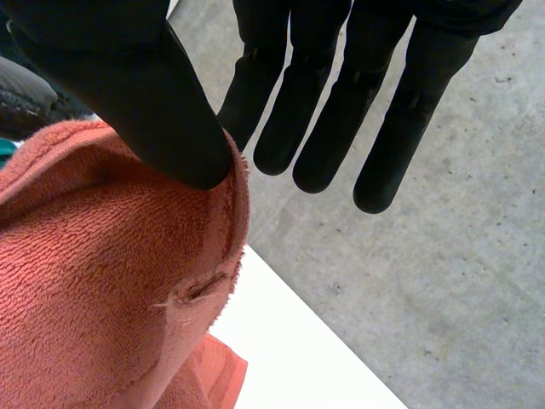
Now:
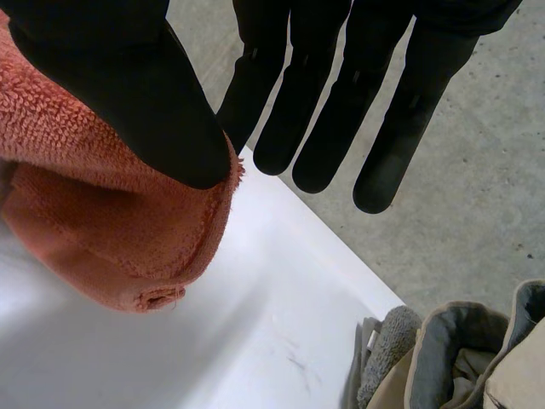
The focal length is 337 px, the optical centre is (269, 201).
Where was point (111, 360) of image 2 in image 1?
out of view
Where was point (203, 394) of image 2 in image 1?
out of view
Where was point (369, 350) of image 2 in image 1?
out of view
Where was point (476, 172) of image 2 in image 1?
[519, 333]
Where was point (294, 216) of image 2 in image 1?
[343, 375]
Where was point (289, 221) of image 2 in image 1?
[339, 385]
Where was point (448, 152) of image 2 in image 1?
[487, 312]
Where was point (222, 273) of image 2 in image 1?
out of view
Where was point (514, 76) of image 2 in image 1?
[541, 245]
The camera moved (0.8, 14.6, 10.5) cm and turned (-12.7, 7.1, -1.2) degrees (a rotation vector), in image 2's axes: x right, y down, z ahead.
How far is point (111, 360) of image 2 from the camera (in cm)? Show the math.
In image 1: out of view, so can't triangulate
Estimated depth: about 16.6 cm
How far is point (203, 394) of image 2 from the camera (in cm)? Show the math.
In image 1: out of view, so can't triangulate
Estimated depth: about 18.8 cm
